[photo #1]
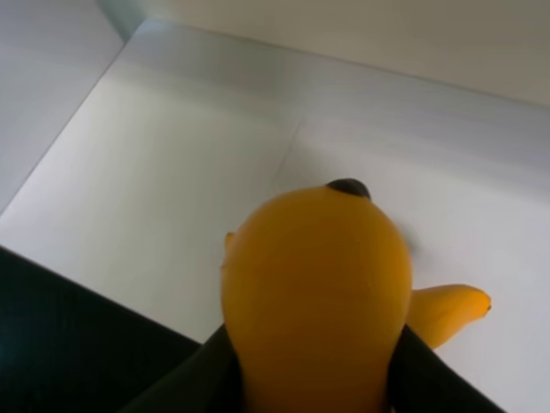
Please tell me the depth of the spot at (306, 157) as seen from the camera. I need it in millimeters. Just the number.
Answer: 236
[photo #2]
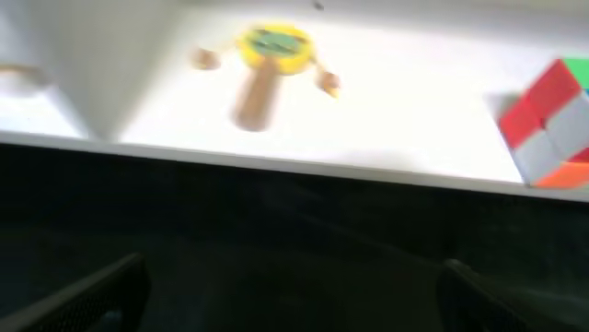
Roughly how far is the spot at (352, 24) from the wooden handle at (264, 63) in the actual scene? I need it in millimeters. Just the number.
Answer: 81
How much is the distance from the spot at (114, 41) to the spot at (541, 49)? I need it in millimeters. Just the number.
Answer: 317
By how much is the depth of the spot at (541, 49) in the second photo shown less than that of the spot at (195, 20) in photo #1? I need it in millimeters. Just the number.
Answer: 68
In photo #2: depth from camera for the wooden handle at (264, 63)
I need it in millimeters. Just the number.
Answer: 205
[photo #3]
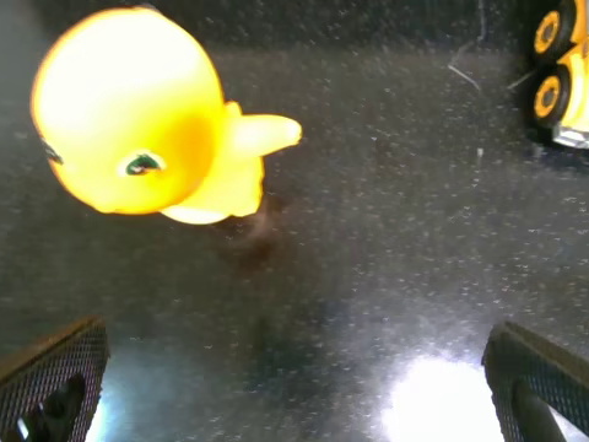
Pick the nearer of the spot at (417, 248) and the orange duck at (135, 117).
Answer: orange duck at (135, 117)
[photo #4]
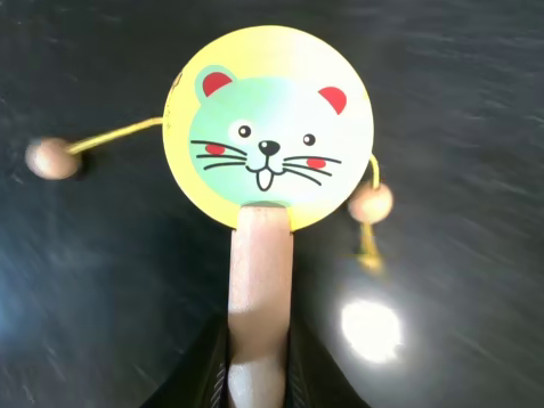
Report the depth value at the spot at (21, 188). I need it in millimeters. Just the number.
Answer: 107
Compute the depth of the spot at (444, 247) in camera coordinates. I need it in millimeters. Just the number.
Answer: 114
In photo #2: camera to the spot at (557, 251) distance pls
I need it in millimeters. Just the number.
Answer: 234
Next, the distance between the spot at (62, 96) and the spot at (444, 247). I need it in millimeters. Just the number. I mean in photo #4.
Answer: 121
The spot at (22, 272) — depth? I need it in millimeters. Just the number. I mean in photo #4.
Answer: 108
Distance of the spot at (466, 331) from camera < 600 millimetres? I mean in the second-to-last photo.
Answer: yes
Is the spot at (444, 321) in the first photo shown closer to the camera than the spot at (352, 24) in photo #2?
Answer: yes
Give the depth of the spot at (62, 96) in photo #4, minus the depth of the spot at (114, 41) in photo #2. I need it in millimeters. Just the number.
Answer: -100
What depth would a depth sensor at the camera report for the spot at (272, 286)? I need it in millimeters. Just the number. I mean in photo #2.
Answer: 214
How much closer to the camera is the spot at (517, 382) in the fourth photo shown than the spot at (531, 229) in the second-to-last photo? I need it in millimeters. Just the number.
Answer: 120
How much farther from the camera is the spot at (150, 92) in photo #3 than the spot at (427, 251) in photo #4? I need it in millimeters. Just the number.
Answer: 21
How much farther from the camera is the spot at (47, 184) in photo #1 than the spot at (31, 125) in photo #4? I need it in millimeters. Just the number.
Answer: 161
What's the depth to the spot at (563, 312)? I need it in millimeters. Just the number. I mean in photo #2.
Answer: 214
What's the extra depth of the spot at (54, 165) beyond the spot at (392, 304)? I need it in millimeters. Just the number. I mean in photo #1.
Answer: 195
